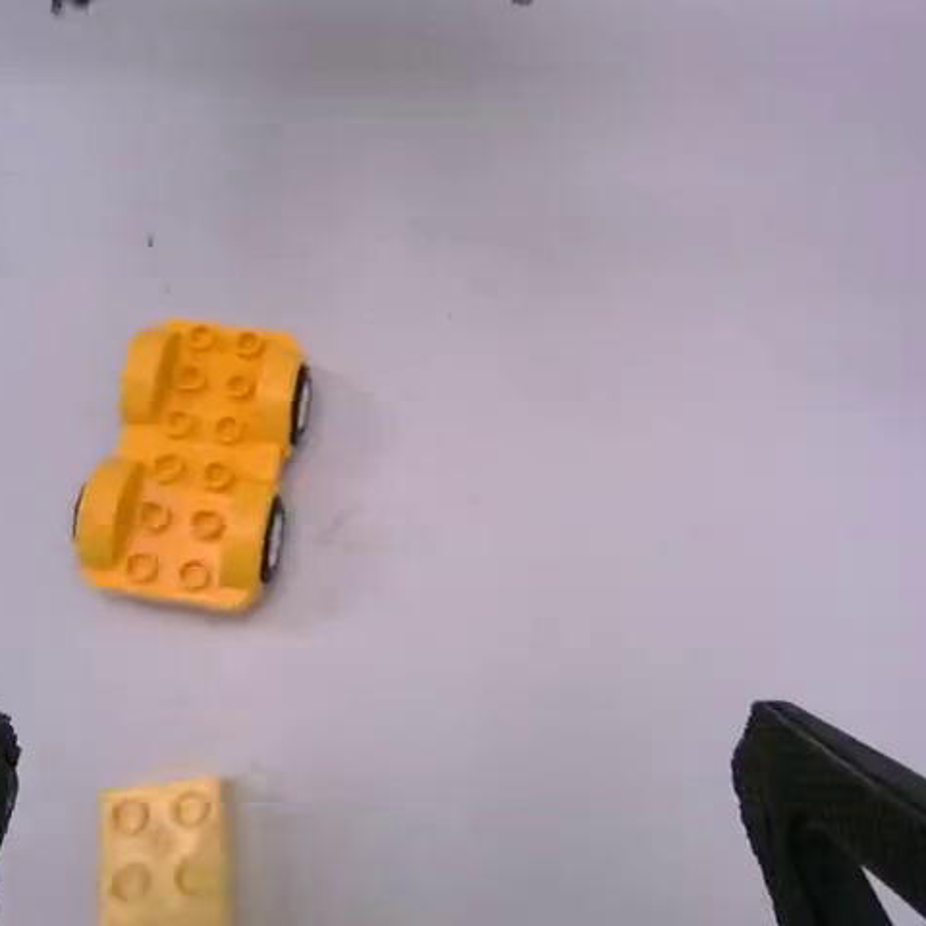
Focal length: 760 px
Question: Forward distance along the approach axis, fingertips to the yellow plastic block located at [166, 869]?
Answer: Approximately 2.4 inches.

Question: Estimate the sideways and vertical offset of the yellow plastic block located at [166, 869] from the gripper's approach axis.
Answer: 2.2 inches to the left / 4.1 inches down.

